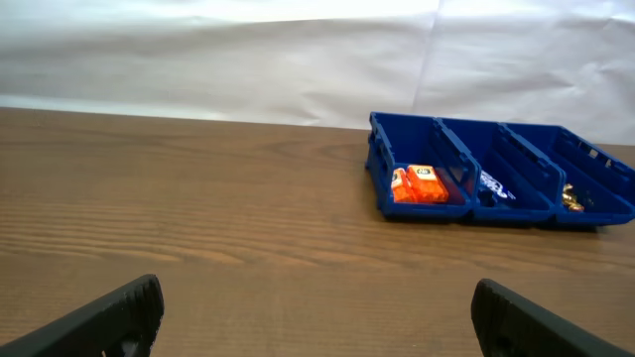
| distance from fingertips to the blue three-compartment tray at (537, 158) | 405mm |
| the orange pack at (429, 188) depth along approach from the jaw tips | 281mm |
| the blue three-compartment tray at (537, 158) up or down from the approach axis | down |
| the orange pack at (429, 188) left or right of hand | right |
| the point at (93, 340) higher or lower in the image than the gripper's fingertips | lower |
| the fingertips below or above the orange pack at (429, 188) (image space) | below |
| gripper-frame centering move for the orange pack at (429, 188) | right 126mm / down 110mm |
